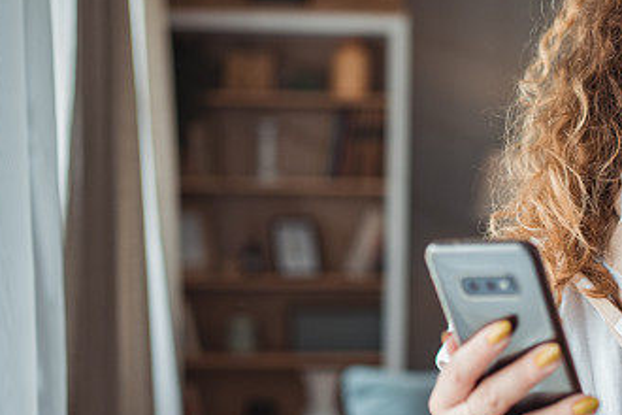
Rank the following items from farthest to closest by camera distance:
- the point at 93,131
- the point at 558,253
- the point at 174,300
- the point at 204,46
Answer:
1. the point at 204,46
2. the point at 174,300
3. the point at 93,131
4. the point at 558,253

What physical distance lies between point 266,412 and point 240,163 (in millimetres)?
990

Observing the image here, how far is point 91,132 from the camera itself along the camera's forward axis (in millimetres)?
2297

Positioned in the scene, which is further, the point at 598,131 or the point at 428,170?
the point at 428,170

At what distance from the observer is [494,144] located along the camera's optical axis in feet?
15.9

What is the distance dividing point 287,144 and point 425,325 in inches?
38.0

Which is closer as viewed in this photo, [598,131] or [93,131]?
[598,131]

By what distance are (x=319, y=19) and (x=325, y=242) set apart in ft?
2.94

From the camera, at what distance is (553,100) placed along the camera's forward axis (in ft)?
4.29

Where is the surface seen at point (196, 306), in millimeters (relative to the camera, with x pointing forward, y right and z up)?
(4743, -450, -397)

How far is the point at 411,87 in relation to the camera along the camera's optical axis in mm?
4908

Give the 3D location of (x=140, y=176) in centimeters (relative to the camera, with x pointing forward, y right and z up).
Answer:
(254, -36, 7)

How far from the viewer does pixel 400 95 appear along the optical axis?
4.38 meters

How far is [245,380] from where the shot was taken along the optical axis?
4.76 meters

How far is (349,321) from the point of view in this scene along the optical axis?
14.9 feet

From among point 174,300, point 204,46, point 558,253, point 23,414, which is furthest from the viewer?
point 204,46

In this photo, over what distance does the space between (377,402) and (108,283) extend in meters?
1.20

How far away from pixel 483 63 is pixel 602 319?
393 centimetres

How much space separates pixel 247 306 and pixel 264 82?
90 cm

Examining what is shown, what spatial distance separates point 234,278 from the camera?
178 inches

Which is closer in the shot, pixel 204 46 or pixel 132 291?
pixel 132 291

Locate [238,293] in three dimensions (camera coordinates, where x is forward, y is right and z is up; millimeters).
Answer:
(4752, -287, -346)

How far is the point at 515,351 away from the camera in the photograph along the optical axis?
33.7 inches
